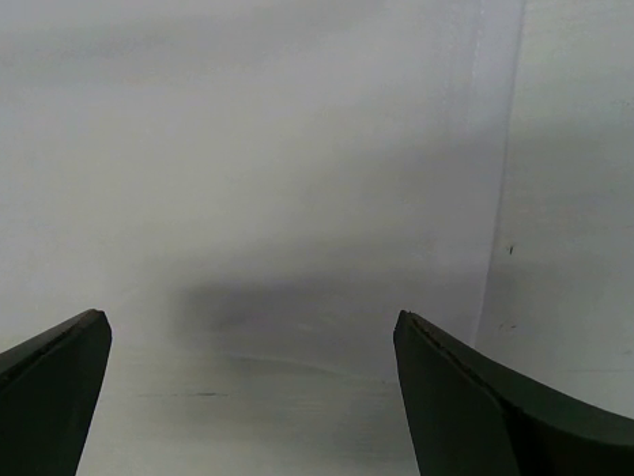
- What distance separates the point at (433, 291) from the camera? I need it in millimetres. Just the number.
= 182
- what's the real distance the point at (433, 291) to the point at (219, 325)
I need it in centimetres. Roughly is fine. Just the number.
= 8
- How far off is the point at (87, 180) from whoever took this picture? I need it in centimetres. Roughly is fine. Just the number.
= 18
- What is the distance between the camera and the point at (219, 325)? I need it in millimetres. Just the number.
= 194
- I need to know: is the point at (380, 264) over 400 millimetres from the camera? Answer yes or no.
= No
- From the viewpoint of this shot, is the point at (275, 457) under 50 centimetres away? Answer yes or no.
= Yes
